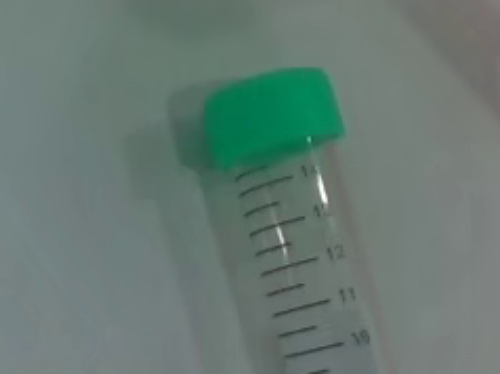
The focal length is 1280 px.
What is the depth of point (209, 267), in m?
0.182
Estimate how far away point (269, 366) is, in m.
0.180
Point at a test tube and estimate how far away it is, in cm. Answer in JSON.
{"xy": [282, 213], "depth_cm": 18.2}
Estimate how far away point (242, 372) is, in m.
0.178
